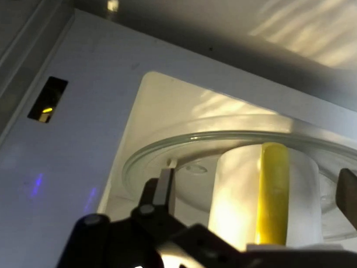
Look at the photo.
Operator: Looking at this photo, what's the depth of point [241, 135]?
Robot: 7.9 inches
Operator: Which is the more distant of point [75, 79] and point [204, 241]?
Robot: point [75, 79]
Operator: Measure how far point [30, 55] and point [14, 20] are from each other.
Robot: 0.6 inches
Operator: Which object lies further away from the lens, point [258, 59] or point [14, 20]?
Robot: point [258, 59]
